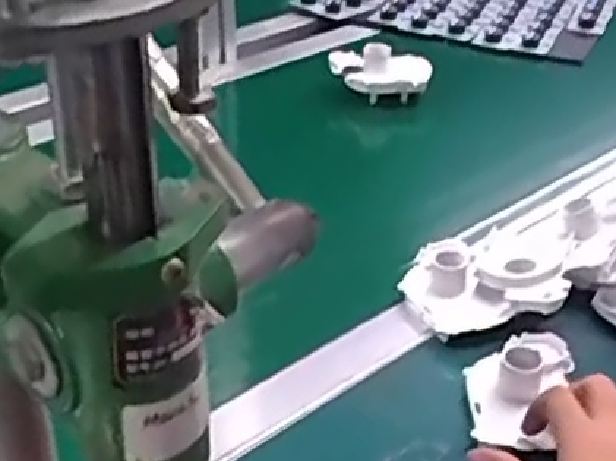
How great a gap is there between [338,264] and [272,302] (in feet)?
0.325

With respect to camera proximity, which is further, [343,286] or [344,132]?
[343,286]

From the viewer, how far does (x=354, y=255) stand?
112.2cm

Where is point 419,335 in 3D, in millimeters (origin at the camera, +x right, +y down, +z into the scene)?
(77, 73, 671)

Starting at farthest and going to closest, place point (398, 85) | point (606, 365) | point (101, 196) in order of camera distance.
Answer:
point (398, 85)
point (606, 365)
point (101, 196)

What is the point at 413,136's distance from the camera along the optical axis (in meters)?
1.004

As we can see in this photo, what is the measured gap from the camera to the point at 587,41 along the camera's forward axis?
111.4cm

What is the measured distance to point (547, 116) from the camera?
1.172 metres

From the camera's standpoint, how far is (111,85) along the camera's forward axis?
0.265 meters

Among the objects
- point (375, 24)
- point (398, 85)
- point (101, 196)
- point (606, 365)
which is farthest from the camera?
point (375, 24)

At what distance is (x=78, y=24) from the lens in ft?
0.782

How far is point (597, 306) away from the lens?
677 millimetres

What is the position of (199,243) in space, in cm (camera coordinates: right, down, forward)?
(-3.3, 0.4, 29.9)

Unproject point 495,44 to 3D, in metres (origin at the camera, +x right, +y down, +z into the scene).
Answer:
(0.214, -0.212, 1.098)

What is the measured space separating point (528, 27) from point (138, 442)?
918 millimetres

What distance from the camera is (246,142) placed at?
1099mm

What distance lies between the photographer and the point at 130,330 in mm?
294

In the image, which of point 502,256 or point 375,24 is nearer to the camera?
point 502,256

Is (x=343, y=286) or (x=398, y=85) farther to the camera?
(x=343, y=286)

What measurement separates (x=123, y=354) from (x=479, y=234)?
1.643 feet

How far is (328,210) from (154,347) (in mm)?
806

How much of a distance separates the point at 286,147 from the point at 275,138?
1.5cm

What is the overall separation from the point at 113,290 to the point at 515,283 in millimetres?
423
